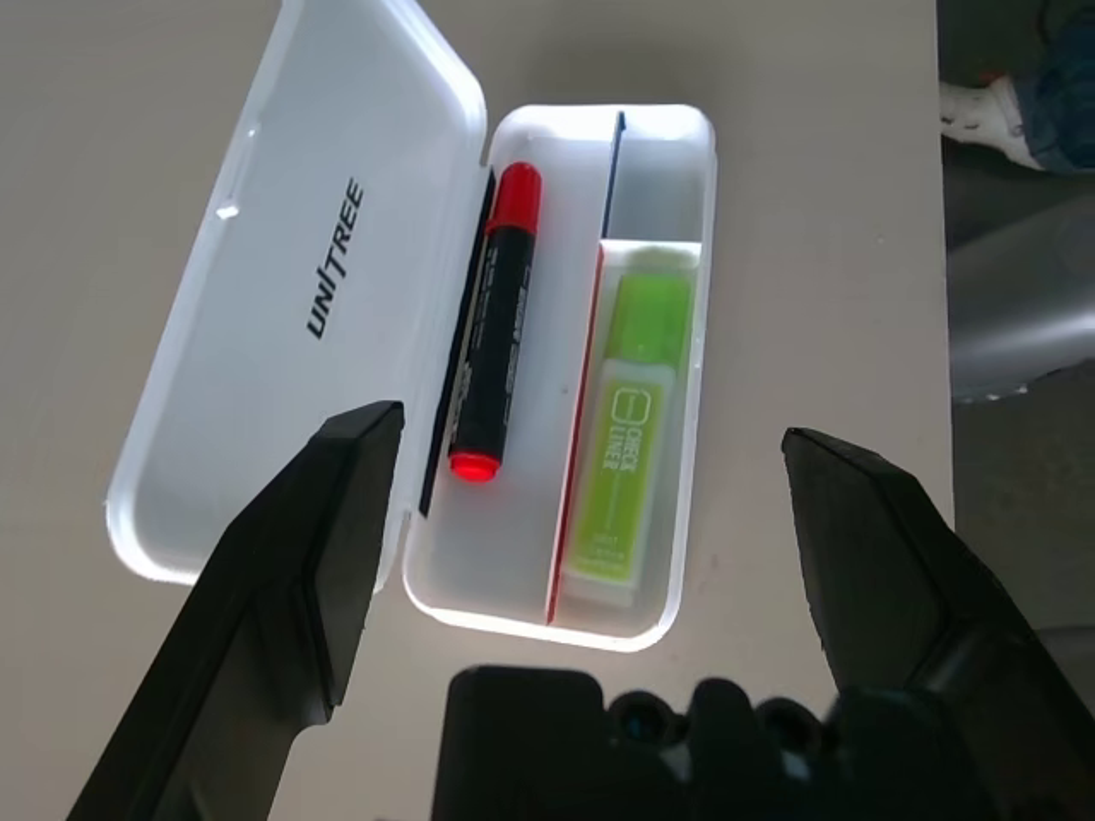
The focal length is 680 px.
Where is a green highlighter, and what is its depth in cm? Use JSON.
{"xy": [647, 332], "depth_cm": 22.8}
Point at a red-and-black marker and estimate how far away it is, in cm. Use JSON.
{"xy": [485, 385], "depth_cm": 23.1}
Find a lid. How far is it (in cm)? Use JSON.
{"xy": [317, 303], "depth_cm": 20.2}
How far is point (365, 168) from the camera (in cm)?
22.1
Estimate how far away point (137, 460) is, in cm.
15.1
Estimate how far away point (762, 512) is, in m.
0.215
